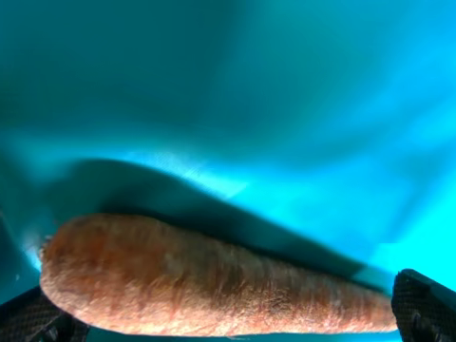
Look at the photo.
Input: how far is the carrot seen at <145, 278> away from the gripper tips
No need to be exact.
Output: 4 cm.
